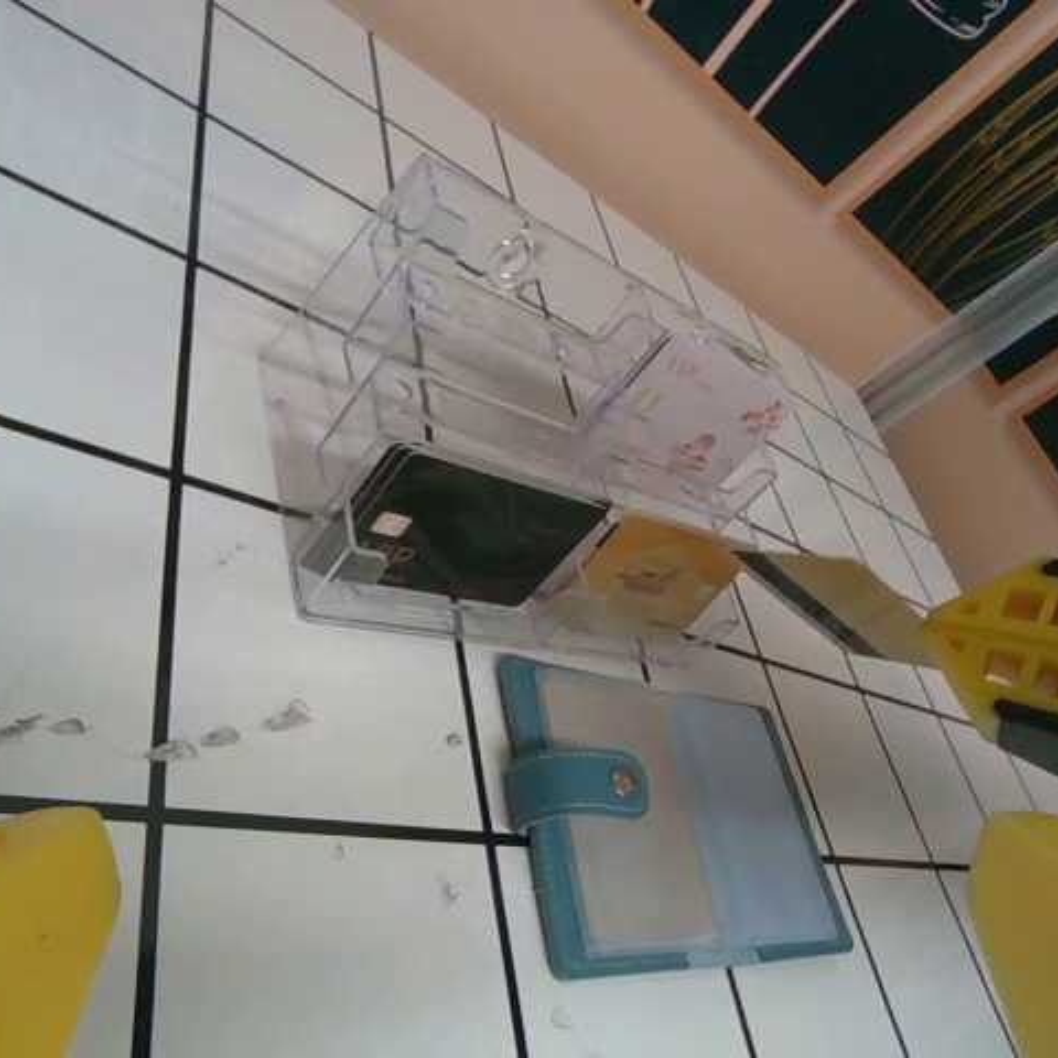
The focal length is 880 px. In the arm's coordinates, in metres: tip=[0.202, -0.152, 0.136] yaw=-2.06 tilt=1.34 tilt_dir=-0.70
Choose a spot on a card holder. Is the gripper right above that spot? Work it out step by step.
Card holder: at (677, 821)
Going straight down, the gripper lands: below the picture
Gap right in the picture: about 0.168 m
Gap up in the picture: about 0.108 m
Picture right, in the arm's axes = (cos(yaw), sin(yaw)) = (cos(-2.06), sin(-2.06)) = (-0.470, -0.883)
Picture up, in the arm's axes = (-sin(yaw), cos(yaw)) = (0.883, -0.470)
Move = gap right * picture right + gap up * picture up = 0.168 * (-0.470, -0.883) + 0.108 * (0.883, -0.470) = (0.016, -0.199) m
New position = tip + move = (0.202, -0.152) + (0.016, -0.199) = (0.218, -0.351) m
Length of the move = sqrt(0.016^2 + (-0.199)^2) = 0.200 m
Lined up (within 0.02 m)? 0.200 >= 0.02, so no
